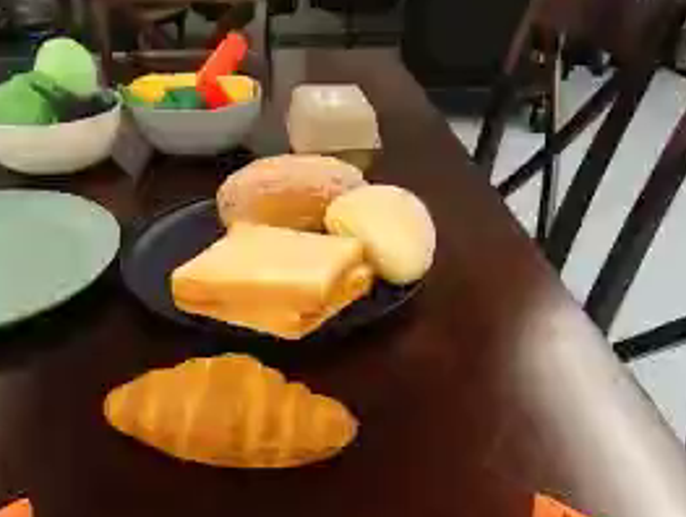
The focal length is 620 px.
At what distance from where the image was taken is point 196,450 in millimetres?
318

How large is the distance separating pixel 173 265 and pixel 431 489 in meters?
0.29

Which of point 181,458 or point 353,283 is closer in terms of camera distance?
point 181,458

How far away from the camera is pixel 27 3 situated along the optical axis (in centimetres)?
271.2

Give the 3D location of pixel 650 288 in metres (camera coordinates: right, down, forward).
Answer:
(0.909, 0.104, 1.956)

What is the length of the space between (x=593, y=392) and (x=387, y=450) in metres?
0.14

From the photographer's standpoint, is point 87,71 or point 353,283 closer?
point 353,283

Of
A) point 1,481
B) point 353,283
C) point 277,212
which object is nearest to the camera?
point 1,481

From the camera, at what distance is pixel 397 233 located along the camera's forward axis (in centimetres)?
48.8

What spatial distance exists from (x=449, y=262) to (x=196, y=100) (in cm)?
34.7

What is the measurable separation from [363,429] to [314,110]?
0.43 meters

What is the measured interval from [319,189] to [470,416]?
0.26m

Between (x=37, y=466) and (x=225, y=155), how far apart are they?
0.51 metres

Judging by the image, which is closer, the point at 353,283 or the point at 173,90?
the point at 353,283

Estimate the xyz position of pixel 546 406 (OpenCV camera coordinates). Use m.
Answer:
(0.124, 0.092, 0.386)

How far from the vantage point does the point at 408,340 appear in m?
0.44

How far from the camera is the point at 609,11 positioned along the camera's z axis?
96.2cm

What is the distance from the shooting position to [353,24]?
376.1cm

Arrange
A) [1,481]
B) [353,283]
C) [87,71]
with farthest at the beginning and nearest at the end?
[87,71] > [353,283] > [1,481]

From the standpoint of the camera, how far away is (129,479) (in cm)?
31.7

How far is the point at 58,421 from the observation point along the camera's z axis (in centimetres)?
35.2

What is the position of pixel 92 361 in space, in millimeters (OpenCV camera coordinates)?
(-172, 70, 407)

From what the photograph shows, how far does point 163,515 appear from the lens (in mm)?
296
